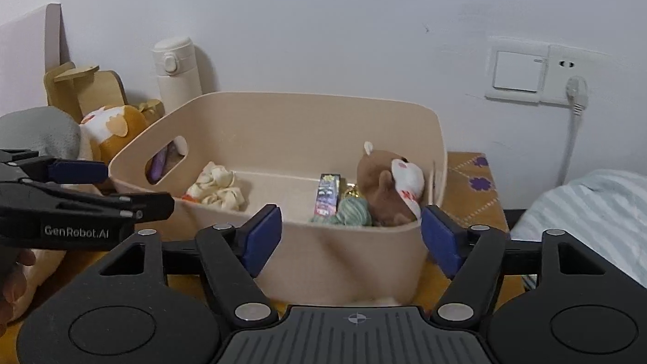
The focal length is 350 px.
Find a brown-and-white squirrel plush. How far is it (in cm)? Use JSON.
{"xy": [390, 182], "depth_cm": 33.0}
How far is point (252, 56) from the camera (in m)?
0.485
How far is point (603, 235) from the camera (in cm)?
30.1
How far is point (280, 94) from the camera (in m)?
0.400
